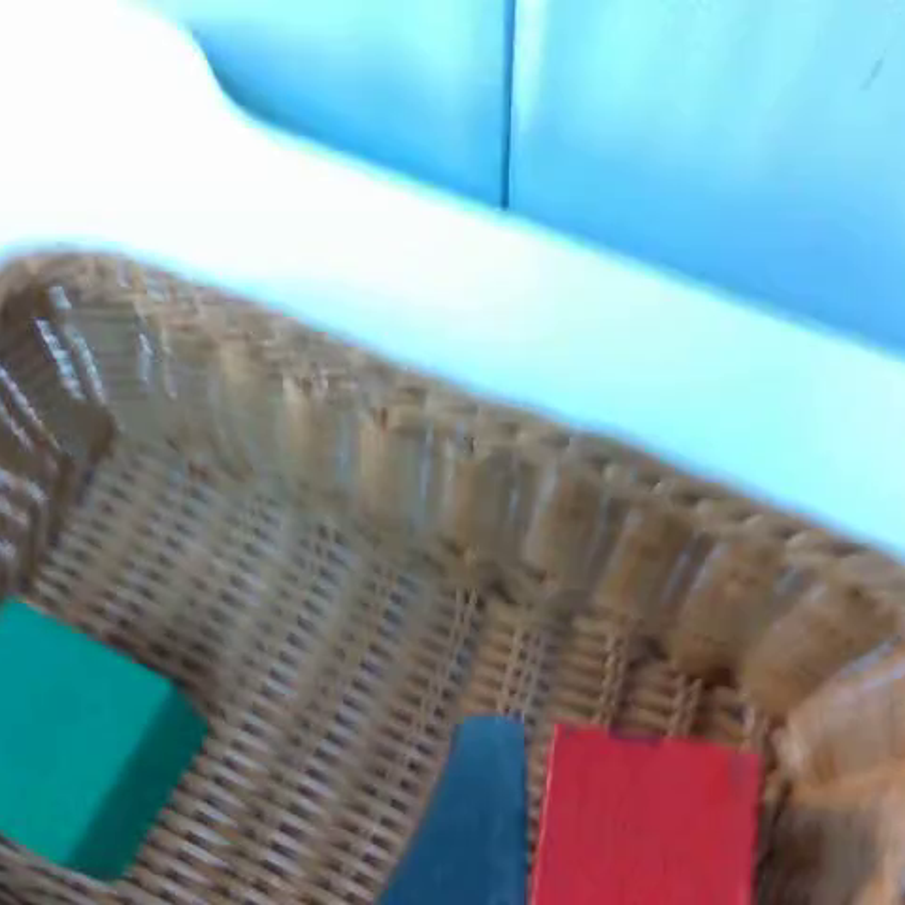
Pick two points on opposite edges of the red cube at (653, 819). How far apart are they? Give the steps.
Actual span ~ 5.0 cm
Endpoints: (541, 814), (758, 824)
Apparent span = sqrt((758 - 541)**2 + (824 - 814)**2) = 217 px
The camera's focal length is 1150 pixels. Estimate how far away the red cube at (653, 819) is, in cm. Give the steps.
Depth = focal length * actual span / apparent span = 1150 * 5.0 / 217 = 26.5 cm
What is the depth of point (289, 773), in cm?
32.6
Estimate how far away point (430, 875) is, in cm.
8.4
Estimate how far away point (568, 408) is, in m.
0.375
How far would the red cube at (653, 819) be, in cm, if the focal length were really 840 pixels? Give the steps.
Depth = focal length * actual span / apparent span = 840 * 5.0 / 217 = 19.4 cm
